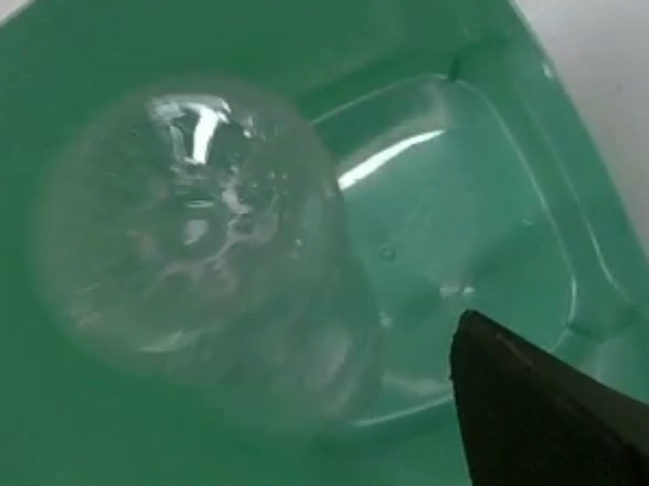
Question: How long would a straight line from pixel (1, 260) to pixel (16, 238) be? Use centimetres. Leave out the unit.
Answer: 1.1

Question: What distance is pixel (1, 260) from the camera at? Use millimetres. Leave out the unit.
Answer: 295

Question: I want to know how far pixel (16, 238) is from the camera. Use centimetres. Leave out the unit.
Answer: 30.2

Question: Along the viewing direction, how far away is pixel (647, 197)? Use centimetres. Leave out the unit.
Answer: 44.3

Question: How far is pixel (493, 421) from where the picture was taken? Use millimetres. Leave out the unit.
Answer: 132

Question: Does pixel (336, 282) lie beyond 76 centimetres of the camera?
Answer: No

